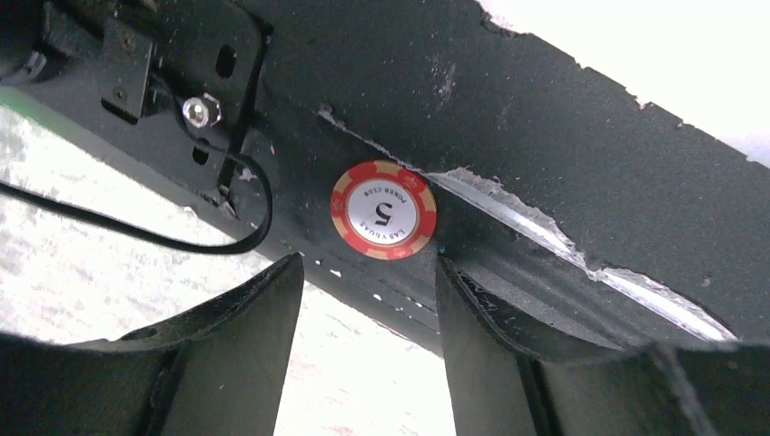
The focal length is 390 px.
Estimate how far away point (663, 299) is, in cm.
13.4
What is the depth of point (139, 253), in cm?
19.0
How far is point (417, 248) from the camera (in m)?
0.149
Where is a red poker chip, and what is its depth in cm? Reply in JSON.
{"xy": [383, 202], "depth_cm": 14.4}
